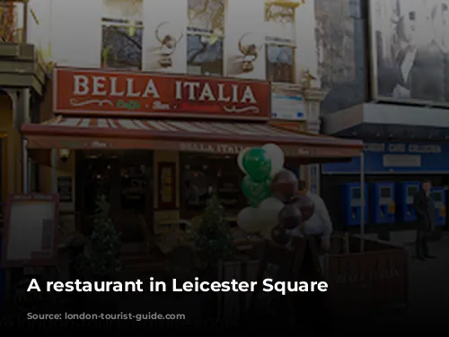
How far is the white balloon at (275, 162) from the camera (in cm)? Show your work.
Edge pixels: (265, 144), (274, 175)
True span ≈ 38.6 cm
Apparent span = √((274 - 265)² + (175 - 144)²) = 32 px
Focal length ≈ 400 px
Distance = focal length · true span / apparent span = 400 · 38.6 / 32 = 482.5 cm
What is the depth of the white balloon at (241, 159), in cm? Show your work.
Edge pixels: (248, 147), (244, 173)
True span ≈ 33.6 cm
Apparent span = √((248 - 244)² + (173 - 147)²) = 26 px
Distance = focal length · true span / apparent span = 400 · 33.6 / 26 = 516.9 cm
